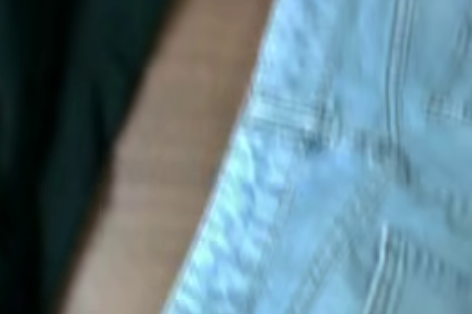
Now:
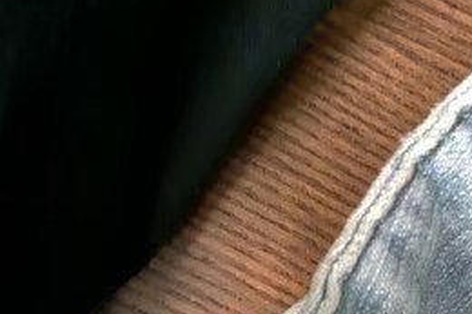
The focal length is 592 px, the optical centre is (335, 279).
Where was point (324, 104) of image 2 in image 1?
[83, 275]
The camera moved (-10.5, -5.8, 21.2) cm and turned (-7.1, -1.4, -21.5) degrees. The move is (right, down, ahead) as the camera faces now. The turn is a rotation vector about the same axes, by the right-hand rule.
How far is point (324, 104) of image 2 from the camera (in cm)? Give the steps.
Match in image 1: (83, 275)
Lens distortion: small
Without the rotation = (83, 275) rotated by (7.1, 1.4, 21.5) degrees = (128, 113)
Parallax in x = 128 - 324 = -196 px
Pixels from centre = 128 - 335 = -207 px
Depth = (focal length * move right - pixels from centre * move ahead) / parallax = (592 * (-10.5) - (-207) * 21.2) / (-196) = (-6216 - (-4388.4)) / (-196) = -1827.6 / (-196) = 9.3 cm
